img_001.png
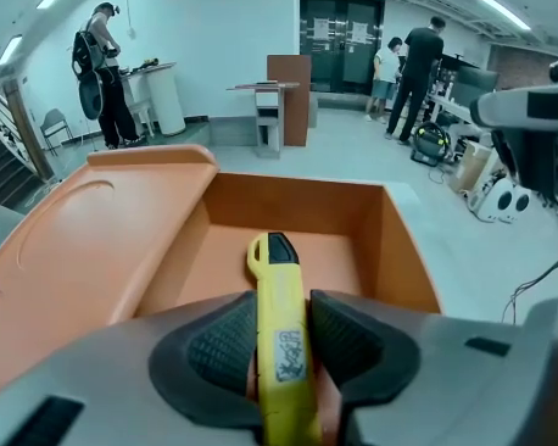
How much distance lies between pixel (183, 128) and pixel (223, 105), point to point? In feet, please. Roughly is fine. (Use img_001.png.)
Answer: 2 feet
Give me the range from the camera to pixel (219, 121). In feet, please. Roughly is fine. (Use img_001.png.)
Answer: 7 feet
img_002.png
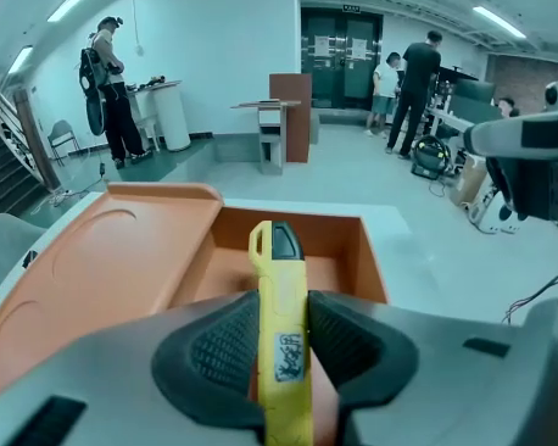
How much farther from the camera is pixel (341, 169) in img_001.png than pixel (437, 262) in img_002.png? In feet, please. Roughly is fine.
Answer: 2 feet
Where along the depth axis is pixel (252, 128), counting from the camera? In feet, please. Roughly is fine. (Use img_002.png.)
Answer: 7 feet
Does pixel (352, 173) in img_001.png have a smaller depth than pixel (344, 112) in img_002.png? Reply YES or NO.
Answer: YES
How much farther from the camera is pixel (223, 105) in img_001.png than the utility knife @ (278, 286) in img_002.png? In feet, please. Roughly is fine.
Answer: 6 feet
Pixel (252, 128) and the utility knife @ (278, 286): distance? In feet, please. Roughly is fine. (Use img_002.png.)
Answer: 8 feet
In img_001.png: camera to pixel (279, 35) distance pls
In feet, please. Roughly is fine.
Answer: 4 feet
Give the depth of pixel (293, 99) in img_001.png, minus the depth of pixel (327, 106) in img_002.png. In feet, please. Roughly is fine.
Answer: -7 feet
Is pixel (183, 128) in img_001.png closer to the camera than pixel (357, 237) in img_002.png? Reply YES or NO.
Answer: NO
